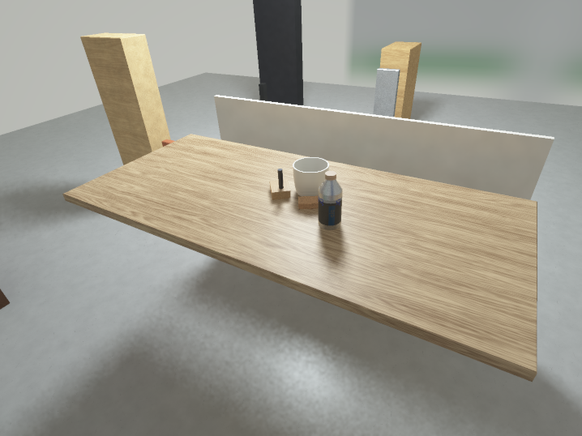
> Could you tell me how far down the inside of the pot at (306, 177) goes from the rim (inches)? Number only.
3.5
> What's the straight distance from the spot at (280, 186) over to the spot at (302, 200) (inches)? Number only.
3.8
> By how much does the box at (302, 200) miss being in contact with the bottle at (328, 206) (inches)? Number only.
1.9
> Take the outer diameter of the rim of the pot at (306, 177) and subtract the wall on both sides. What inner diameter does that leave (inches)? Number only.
4.3
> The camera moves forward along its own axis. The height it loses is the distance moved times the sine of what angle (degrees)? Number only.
34
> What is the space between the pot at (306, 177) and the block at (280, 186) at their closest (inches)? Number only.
0.7
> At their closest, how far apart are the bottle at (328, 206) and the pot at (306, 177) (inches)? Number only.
4.3
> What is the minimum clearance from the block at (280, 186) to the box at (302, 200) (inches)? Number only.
1.4
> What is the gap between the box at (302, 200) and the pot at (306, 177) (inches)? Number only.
0.6
